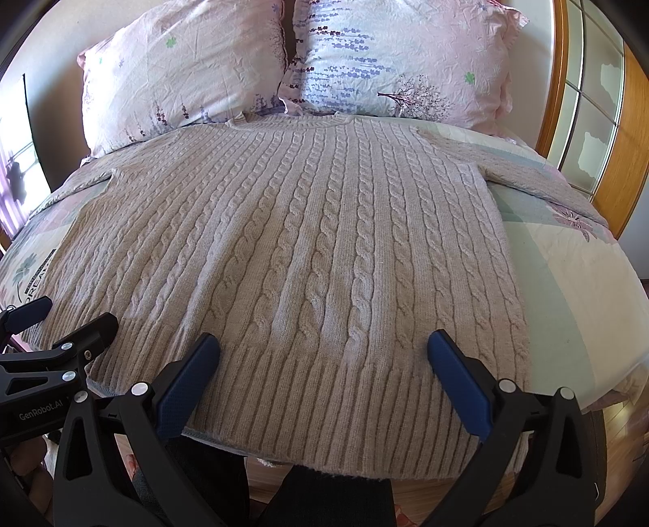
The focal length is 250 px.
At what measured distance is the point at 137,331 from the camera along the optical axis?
114mm

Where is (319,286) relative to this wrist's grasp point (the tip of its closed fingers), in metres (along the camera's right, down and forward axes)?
(-0.004, -0.024, 0.011)

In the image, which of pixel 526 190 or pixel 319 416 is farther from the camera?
pixel 526 190

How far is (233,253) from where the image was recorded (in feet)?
0.512

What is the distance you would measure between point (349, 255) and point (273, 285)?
5.0 centimetres

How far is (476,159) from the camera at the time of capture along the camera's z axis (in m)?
0.290

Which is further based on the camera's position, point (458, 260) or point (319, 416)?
point (458, 260)

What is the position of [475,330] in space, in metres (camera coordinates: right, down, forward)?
(0.084, 0.037, 0.117)

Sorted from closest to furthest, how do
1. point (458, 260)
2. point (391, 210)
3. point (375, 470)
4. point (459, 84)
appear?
point (375, 470)
point (458, 260)
point (391, 210)
point (459, 84)

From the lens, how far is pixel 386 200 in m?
0.200

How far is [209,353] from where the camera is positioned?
100 mm

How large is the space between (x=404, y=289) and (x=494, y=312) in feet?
0.198

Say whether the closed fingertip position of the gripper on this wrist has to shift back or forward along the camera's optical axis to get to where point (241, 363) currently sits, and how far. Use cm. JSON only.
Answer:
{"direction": "back", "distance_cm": 2.1}

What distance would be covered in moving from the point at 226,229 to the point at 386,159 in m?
0.192

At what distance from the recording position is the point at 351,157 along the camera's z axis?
0.858 ft

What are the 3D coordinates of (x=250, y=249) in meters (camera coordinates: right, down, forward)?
(-0.048, -0.010, 0.160)

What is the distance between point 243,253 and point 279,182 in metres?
0.094

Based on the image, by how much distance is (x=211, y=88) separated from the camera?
345 mm

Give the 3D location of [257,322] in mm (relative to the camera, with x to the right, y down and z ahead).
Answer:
(-34, 30, 124)

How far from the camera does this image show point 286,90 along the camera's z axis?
40.3 centimetres

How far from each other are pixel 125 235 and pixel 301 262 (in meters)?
0.164

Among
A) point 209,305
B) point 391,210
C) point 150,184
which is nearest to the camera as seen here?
point 209,305

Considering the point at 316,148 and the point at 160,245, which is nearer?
the point at 160,245

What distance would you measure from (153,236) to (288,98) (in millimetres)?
400

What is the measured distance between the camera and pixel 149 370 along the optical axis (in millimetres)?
100

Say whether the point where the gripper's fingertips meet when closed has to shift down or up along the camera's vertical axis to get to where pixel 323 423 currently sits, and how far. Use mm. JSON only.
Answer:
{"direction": "down", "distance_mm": 30}

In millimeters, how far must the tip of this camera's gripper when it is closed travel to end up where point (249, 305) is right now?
44
